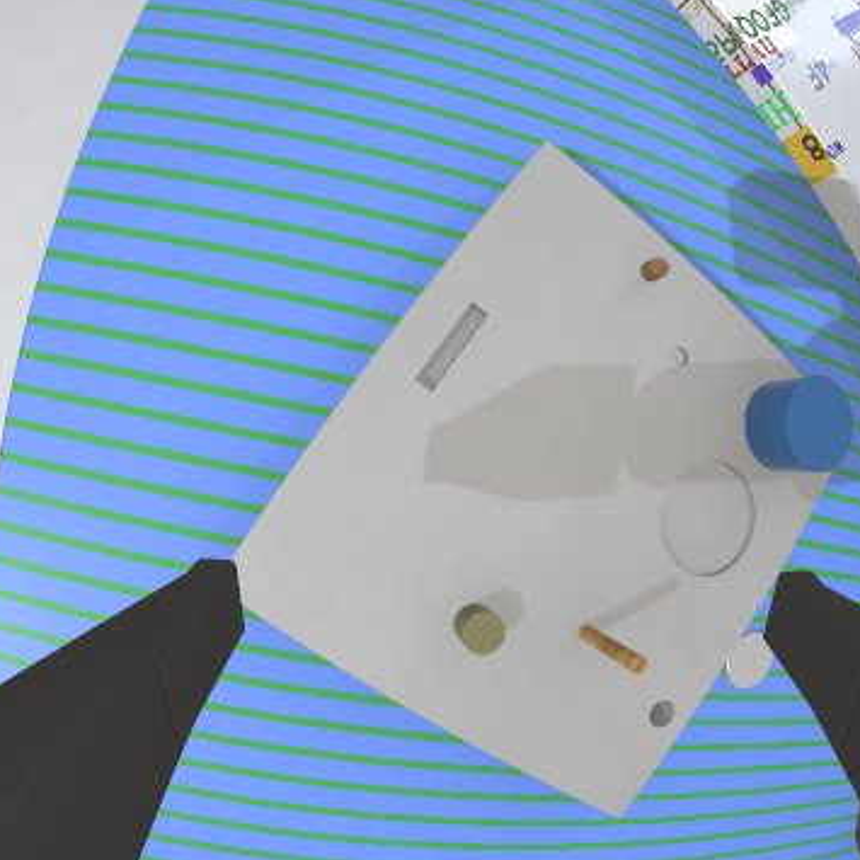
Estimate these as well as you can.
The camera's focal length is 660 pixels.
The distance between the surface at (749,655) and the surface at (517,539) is 13 cm.
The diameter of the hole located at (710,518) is 4 cm.
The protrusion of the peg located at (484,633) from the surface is 1 cm.
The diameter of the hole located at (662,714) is 1 cm.
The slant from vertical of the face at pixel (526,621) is 90 deg.
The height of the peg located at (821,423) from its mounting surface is 2 cm.
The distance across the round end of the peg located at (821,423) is 3 cm.
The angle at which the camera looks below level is 79 deg.
